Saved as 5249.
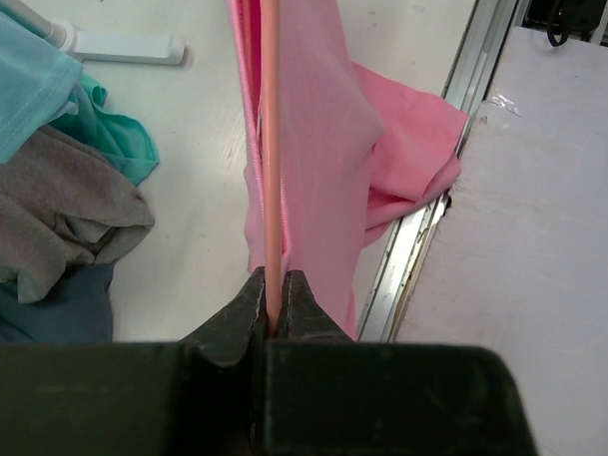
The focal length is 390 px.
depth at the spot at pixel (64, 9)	21.7 in
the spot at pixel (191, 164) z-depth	18.8 in
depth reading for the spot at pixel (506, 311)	15.4 in
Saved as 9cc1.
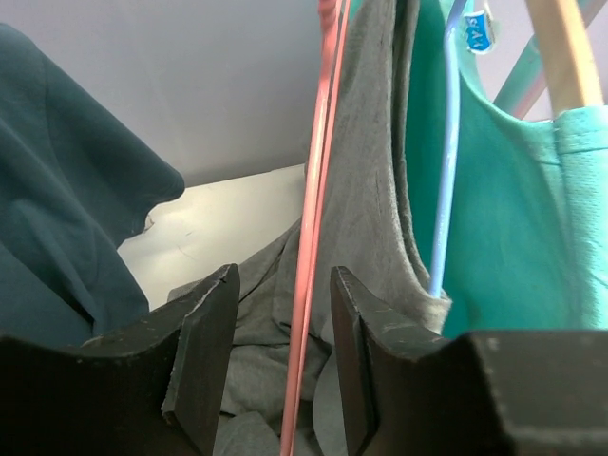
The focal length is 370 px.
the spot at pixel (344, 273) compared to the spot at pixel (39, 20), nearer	the spot at pixel (344, 273)
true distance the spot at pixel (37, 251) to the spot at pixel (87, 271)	1.9 in
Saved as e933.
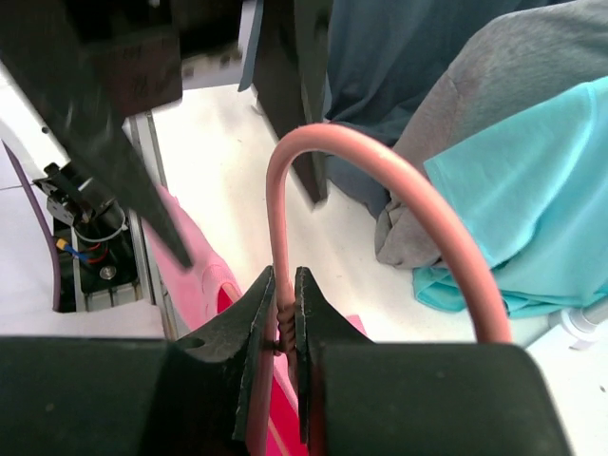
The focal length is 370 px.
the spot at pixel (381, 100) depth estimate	22.8 in
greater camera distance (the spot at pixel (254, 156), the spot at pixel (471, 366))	the spot at pixel (254, 156)
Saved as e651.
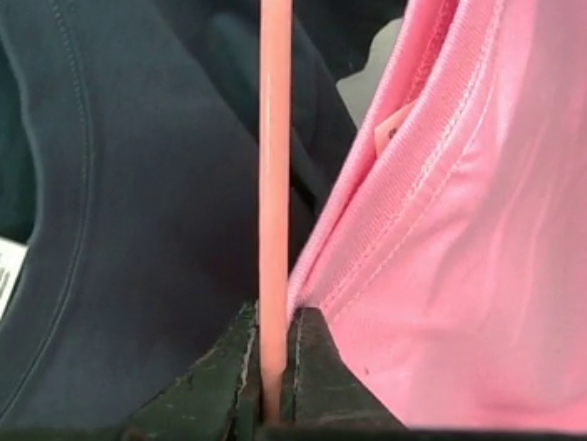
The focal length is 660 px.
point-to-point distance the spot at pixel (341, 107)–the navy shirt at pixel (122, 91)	6.7 in
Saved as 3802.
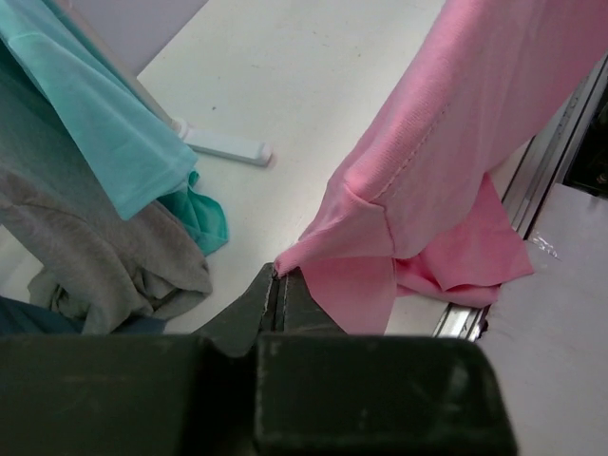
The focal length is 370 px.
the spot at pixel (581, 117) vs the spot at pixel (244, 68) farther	the spot at pixel (244, 68)
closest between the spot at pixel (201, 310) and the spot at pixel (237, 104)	the spot at pixel (201, 310)
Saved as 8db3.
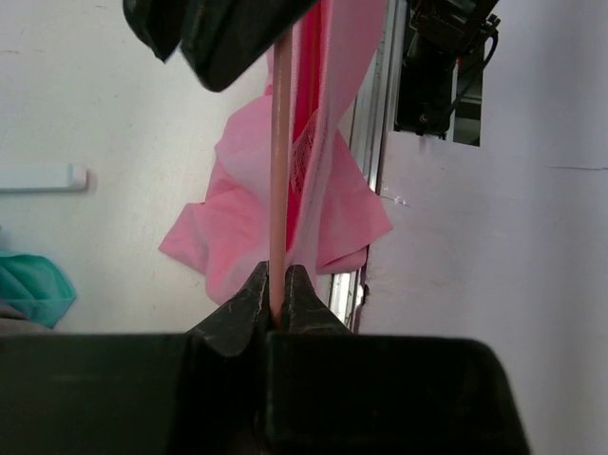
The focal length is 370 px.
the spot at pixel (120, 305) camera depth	17.2 in
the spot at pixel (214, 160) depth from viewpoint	18.7 in
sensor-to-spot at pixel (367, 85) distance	19.8 in
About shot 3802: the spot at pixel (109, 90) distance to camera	11.3 in
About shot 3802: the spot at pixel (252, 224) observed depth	21.2 in
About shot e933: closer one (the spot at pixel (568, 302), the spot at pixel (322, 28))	the spot at pixel (322, 28)
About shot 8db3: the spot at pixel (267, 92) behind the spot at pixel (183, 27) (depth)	16.8 in
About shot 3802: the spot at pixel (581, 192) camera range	17.8 in
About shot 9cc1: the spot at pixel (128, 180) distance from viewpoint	13.9 in
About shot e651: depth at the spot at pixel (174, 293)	10.8 in
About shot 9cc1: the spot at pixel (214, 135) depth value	19.5 in
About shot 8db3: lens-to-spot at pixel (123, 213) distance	18.1 in
